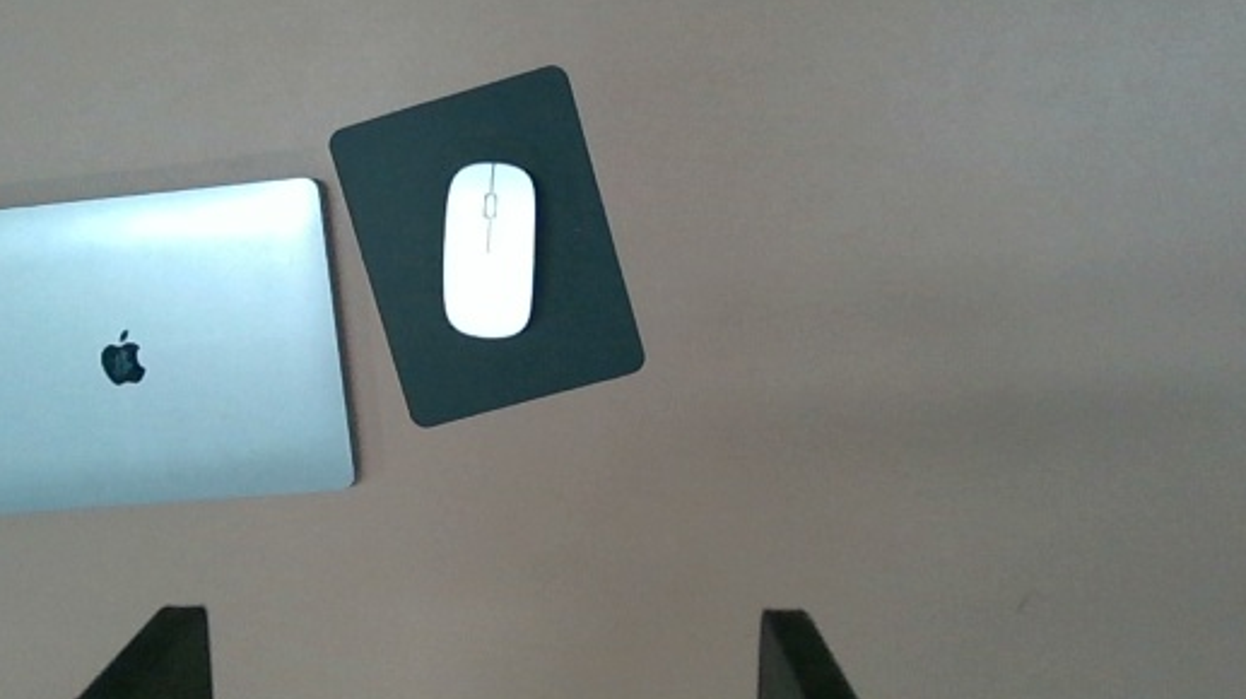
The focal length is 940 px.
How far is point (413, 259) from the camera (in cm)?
62.4
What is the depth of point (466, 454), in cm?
63.9
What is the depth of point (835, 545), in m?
0.632
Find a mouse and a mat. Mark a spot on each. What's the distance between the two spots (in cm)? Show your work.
Mouse: at (490, 249), depth ≈ 59.9 cm
Mat: at (560, 365), depth ≈ 62.8 cm
Gap in the image plane ≈ 8.8 cm
Depth gap = 62.8 − 59.9 = 2.9 cm
Total distance = √(gap in the image plane² + depth gap²) = √(8.8² + 2.9²) = 9.3 cm
